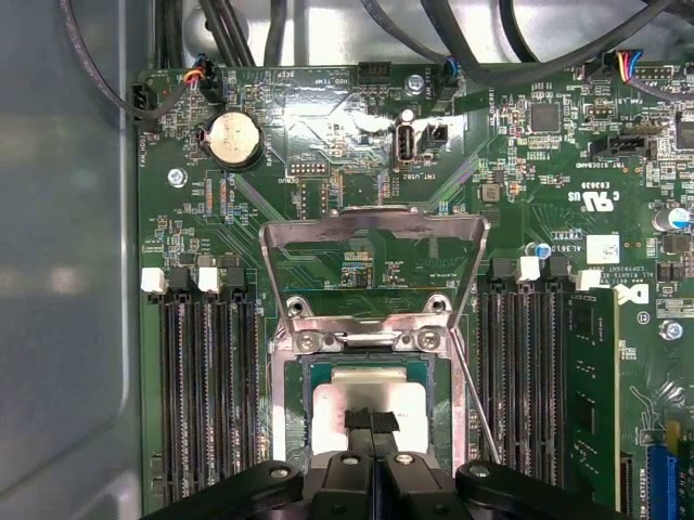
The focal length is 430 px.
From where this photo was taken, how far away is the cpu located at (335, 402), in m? 0.163 m.
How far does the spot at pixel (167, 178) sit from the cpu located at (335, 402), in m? 0.111 m.
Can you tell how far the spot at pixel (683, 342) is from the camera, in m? 0.171 m.
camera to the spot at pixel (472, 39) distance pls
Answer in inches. 7.3 in.
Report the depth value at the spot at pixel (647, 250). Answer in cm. 17.2 cm.
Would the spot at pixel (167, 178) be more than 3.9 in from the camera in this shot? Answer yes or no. Yes.
